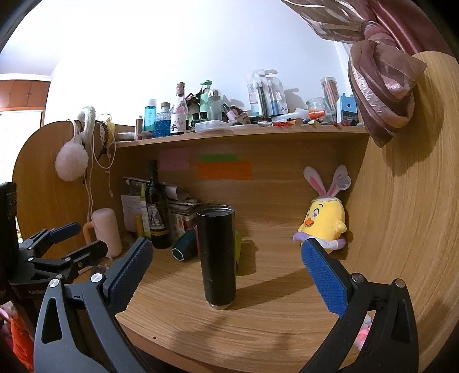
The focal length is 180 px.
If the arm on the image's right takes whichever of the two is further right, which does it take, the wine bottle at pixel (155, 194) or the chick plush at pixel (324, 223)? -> The chick plush.
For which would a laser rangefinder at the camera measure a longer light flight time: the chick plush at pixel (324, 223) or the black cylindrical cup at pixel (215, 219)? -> The chick plush.
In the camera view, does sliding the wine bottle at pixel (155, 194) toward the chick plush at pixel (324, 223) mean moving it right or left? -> Right.
